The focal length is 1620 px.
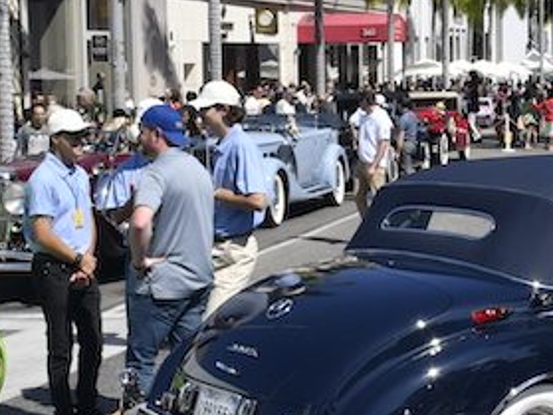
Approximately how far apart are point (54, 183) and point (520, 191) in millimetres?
2658

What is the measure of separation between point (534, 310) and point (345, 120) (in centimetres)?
2071

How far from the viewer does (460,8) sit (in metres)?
71.6

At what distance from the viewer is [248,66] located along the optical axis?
57641 mm

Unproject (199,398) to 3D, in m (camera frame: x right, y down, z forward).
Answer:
(-0.34, 0.85, 7.27)

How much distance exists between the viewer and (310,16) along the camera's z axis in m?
63.1

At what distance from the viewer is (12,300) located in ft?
51.4

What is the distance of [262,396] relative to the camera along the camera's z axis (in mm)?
6885

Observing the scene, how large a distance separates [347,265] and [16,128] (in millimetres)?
22063

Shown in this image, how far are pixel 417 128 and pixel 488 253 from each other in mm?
20746

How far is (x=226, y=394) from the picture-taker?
708cm

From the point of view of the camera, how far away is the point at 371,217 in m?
8.54

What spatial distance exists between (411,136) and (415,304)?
67.9 feet

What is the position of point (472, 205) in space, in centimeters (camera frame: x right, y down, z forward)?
(97, -1, 795)

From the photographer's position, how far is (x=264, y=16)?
56.6m

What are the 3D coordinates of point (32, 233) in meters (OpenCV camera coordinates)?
(-1.33, 0.14, 8.98)

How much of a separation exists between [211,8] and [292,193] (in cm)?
1302

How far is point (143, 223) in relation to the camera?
850 cm
